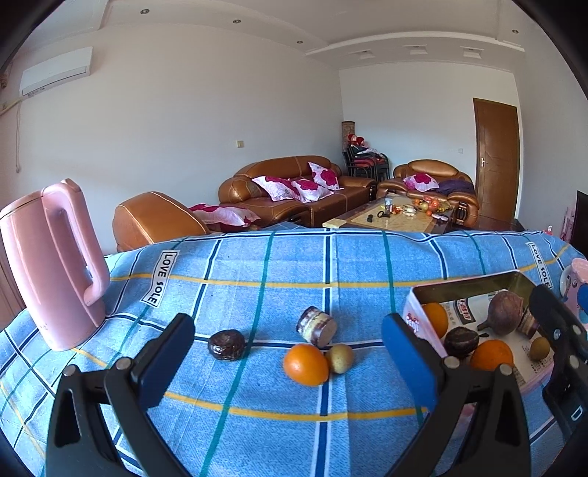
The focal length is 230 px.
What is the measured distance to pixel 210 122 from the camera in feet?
6.79

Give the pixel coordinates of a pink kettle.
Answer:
(52, 264)

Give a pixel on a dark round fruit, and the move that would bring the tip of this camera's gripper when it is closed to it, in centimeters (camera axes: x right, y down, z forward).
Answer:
(226, 344), offset (-5.5, 5.0, 5.6)

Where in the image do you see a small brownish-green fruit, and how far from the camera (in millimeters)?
(340,358), 168 millimeters

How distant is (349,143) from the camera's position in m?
3.51

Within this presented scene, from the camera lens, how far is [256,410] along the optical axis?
0.14m

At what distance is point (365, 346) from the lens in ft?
0.64

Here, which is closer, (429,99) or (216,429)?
(216,429)

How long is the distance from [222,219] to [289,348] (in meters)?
1.22

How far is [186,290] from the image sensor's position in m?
0.27

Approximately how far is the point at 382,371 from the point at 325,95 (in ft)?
14.12

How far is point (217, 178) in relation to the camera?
2.33m

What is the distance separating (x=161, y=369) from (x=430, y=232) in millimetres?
1526

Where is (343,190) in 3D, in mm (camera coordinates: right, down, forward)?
(724, -774, 2767)

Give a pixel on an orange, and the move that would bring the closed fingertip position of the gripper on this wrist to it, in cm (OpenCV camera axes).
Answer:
[306, 363], offset (1.5, 5.3, 2.9)

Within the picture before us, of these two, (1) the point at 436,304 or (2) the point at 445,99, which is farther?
(2) the point at 445,99

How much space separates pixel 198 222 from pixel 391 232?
0.89m

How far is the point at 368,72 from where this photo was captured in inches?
121.56

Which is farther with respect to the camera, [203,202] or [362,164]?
[362,164]

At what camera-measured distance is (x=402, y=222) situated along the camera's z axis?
55.13 inches

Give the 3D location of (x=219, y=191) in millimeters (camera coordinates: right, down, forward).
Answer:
(-758, -659, 2362)
